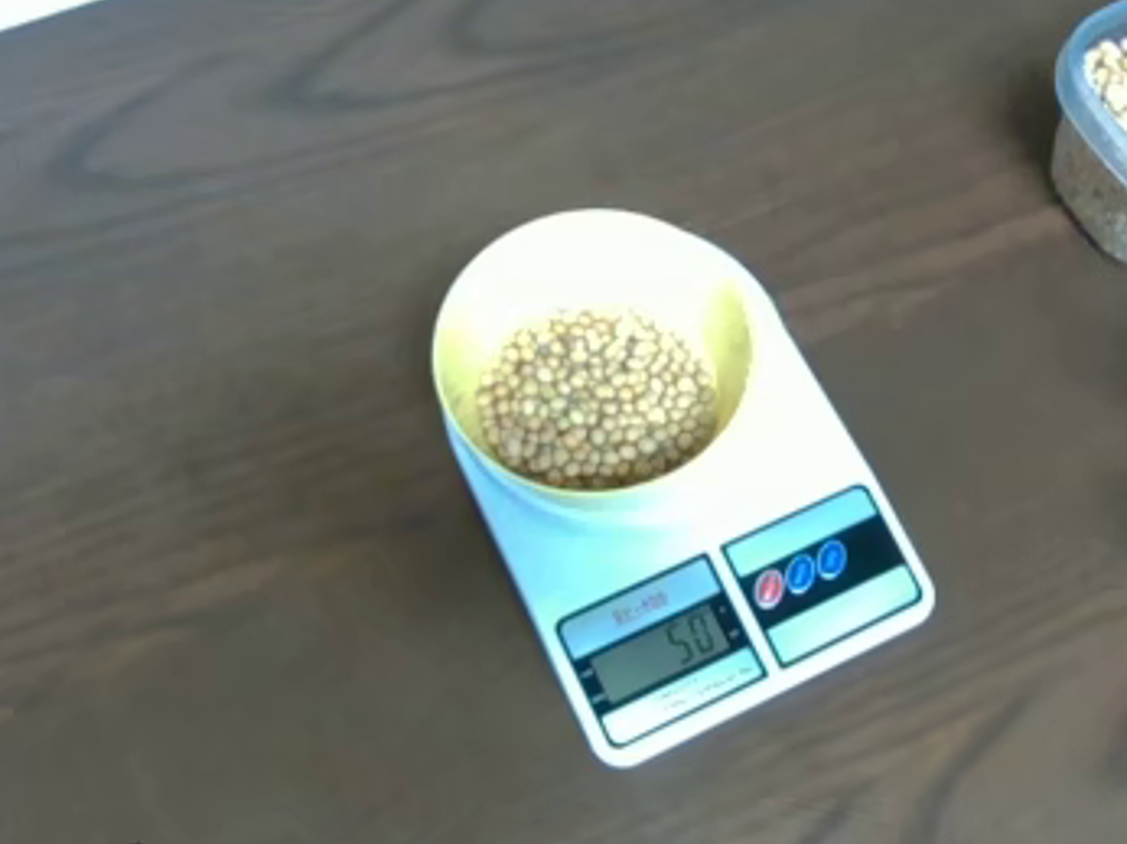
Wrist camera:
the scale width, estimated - 14.9 centimetres.
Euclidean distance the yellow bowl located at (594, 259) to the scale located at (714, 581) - 13.6 centimetres.
